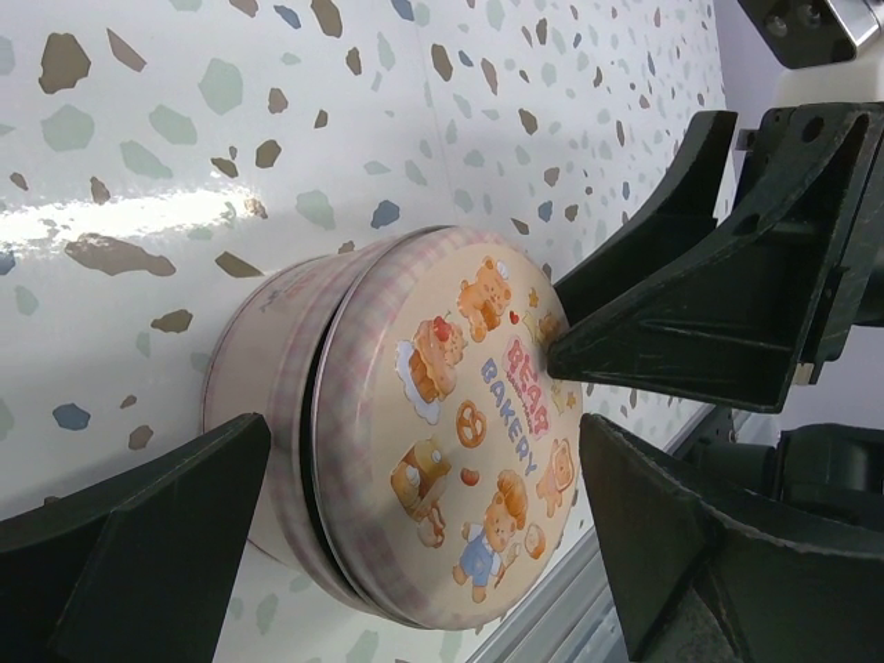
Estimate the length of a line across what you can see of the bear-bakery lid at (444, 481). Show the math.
True size ~ 12.2 cm
Opposite edges: (440, 628), (453, 229)
Apparent size = sqrt((453 - 440)**2 + (628 - 229)**2) = 399 px
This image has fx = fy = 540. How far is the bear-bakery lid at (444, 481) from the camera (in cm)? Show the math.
Distance = focal length * true size / apparent size = 540 * 12.2 / 399 = 16.5 cm
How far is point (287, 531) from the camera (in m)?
0.15
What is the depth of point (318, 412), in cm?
13.8
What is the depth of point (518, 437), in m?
0.19
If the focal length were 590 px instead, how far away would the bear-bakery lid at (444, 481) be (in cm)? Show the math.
Distance = focal length * true size / apparent size = 590 * 12.2 / 399 = 18.0 cm
